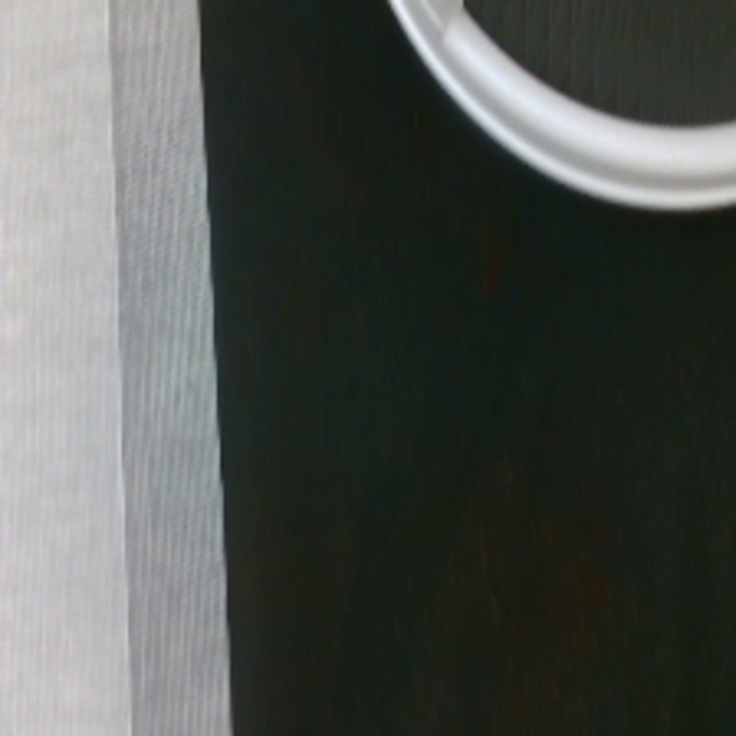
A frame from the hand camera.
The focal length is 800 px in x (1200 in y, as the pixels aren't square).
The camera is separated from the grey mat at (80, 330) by 357 millimetres.
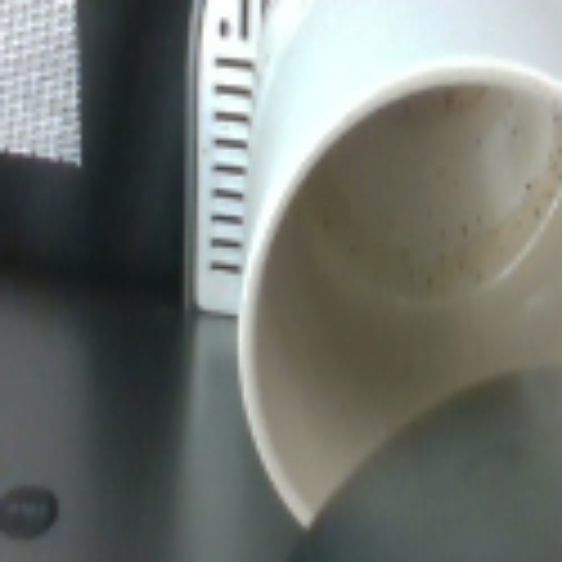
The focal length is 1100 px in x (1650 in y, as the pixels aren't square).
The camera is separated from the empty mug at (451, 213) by 321 millimetres.
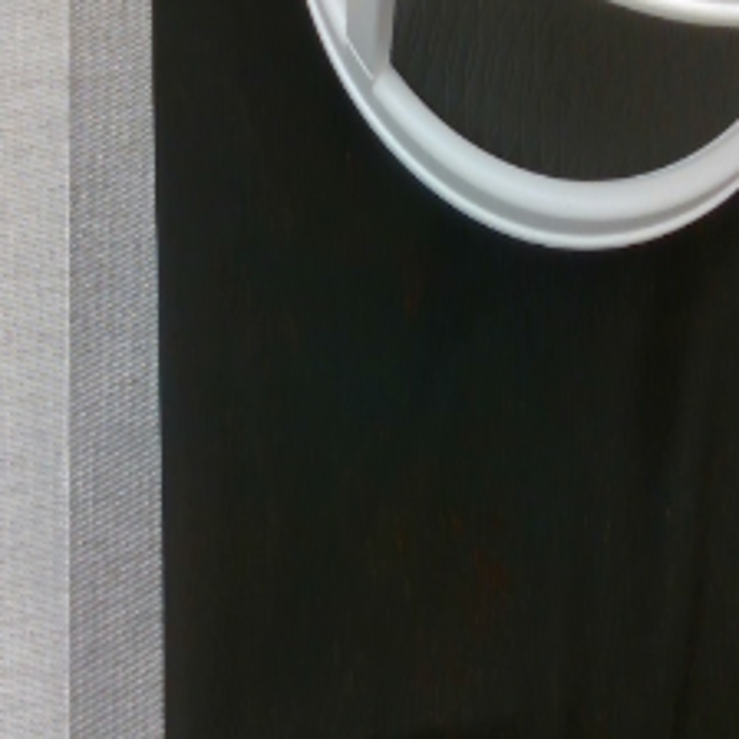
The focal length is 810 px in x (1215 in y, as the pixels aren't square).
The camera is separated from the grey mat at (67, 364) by 386 millimetres.
